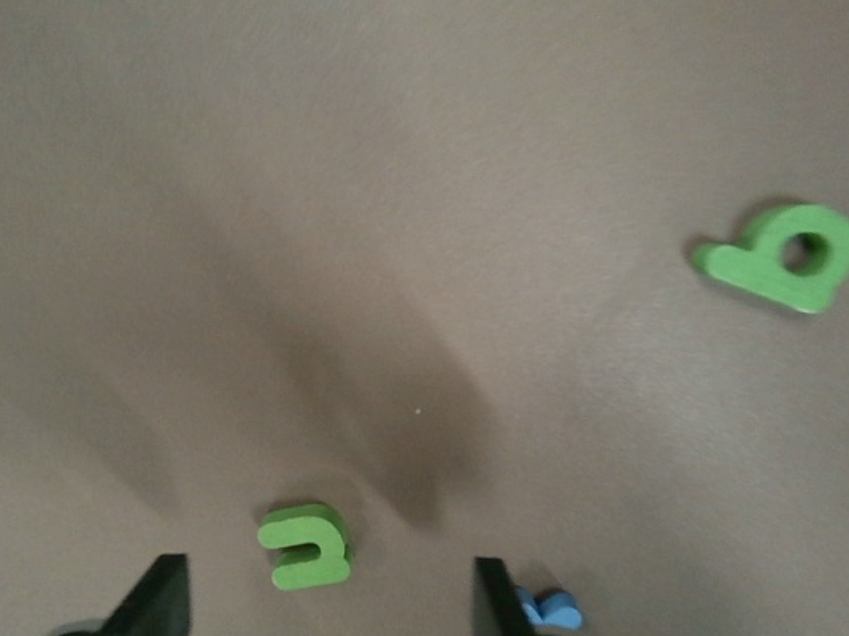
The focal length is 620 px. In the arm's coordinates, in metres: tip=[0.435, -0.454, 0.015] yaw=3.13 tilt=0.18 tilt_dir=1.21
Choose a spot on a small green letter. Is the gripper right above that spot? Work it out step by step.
Small green letter: pixel (305, 547)
Going straight down, the gripper lands at: (336, 569)
Gap right in the image ≈ -0.010 m
Gap up in the image ≈ 0.003 m
Image right, in the arm's axes = (cos(yaw), sin(yaw)) = (cos(3.13), sin(3.13)) = (-1.000, 0.012)
Image up, in the arm's axes = (-sin(yaw), cos(yaw)) = (-0.012, -1.000)
Move = gap right * image right + gap up * image up = -0.010 * (-1.000, 0.012) + 0.003 * (-0.012, -1.000) = (0.010, -0.003) m
Target = tip + move = (0.435, -0.454) + (0.010, -0.003) = (0.445, -0.457) m
Length of the move = sqrt(0.010^2 + (-0.003)^2) = 0.010 m
Lined up (within 0.02 m)? 0.010 < 0.02, so yes
